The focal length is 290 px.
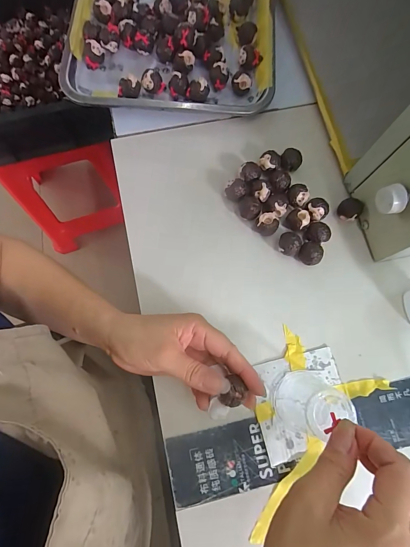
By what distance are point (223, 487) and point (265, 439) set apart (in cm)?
5.8

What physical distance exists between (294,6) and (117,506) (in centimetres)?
63.4

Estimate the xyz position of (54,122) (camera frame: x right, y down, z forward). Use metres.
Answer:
(-0.301, -0.303, 0.590)

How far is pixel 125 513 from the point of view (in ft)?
0.711

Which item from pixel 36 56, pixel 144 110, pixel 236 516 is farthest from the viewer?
pixel 36 56

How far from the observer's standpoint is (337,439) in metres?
0.206

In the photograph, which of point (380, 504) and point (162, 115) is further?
point (162, 115)

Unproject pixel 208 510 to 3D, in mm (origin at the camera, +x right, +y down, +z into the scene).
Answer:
(4, 216, 267)

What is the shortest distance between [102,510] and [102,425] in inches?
2.67

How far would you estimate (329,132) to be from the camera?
1.215ft

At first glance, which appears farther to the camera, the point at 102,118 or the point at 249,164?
the point at 102,118

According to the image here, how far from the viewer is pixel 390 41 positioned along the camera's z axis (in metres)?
0.313

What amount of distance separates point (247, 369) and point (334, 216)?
214mm

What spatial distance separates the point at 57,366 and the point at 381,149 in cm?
35.6

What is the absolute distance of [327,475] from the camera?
190 mm

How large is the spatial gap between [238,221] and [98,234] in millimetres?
841

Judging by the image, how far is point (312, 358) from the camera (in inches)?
11.88

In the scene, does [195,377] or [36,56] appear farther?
[36,56]

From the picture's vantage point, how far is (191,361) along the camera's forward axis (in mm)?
240

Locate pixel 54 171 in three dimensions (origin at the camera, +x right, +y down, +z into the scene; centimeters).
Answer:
(-63.8, -42.9, 124.4)

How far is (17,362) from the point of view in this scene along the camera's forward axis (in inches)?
8.24

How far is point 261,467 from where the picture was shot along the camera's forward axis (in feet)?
0.908

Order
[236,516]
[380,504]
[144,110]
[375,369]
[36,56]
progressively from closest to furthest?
[380,504] < [236,516] < [375,369] < [144,110] < [36,56]
